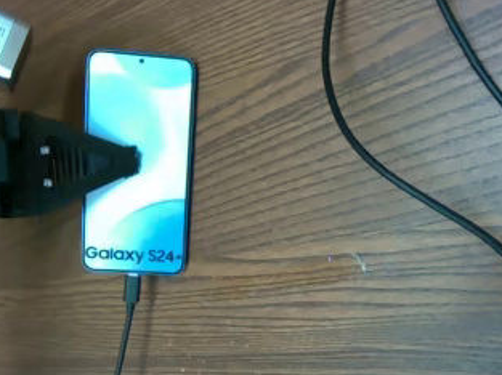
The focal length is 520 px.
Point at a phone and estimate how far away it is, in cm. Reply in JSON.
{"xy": [141, 85], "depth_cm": 38.4}
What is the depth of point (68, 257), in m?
0.47
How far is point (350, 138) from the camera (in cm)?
32.5
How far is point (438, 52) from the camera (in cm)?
29.6
